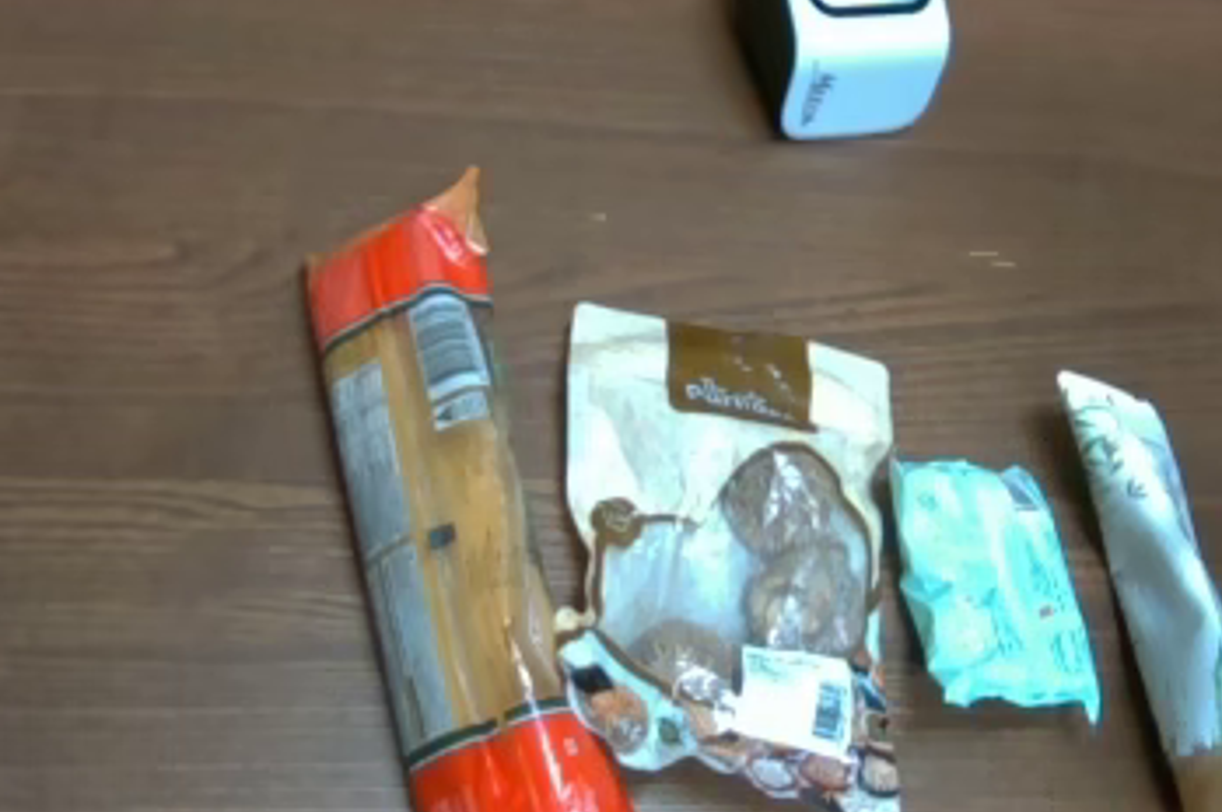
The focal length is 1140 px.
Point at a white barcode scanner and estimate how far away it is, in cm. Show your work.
Location: (842, 5)
Edges: (740, 28), (947, 28)
Apparent size = 947 - 740 = 207 px
Real size: about 10.8 cm
Depth = focal length * real size / apparent size = 1140 * 10.8 / 207 = 59.5 cm
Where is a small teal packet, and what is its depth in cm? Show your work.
Location: (982, 558)
Edges: (950, 458), (1020, 704)
Apparent size = sqrt((1020 - 950)^2 + (704 - 458)^2) = 256 px
Real size: about 11.4 cm
Depth = focal length * real size / apparent size = 1140 * 11.4 / 256 = 50.8 cm
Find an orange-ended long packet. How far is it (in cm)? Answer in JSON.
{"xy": [516, 785], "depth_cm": 38.9}
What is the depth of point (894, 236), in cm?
59.5
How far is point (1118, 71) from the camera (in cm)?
68.4
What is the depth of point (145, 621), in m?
0.439
